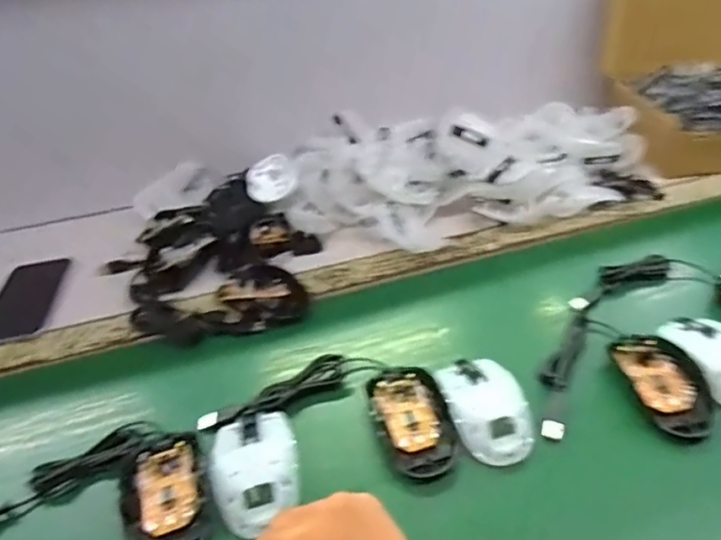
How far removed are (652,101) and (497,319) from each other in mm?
488

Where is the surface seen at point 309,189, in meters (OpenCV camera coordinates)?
(-0.066, -0.105, 0.718)

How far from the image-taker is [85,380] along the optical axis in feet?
1.74

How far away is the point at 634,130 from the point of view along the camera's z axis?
0.76m

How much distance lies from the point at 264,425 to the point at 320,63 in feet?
2.10

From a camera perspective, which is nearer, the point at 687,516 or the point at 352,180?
the point at 687,516

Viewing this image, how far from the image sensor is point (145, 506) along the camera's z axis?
408mm

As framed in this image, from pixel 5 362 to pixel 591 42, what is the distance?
92.8cm

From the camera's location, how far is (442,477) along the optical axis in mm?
416

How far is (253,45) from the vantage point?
0.78 metres

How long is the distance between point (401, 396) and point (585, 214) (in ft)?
1.16

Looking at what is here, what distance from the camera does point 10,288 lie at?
0.65m

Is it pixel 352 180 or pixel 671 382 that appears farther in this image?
pixel 352 180

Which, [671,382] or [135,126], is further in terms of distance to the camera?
[135,126]

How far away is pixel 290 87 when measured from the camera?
86.6 cm

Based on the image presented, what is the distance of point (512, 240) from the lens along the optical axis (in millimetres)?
649

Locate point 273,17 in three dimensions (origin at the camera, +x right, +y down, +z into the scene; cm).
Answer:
(-12.3, -36.2, 78.3)

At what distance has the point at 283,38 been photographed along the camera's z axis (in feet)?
2.68

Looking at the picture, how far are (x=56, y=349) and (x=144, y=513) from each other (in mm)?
219

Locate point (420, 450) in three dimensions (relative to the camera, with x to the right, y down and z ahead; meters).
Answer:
(0.047, 0.141, 0.434)

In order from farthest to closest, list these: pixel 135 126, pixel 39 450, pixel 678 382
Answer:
pixel 135 126, pixel 39 450, pixel 678 382

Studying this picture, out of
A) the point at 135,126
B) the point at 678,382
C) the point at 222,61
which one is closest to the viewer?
the point at 678,382

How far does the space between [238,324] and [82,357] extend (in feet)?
0.49
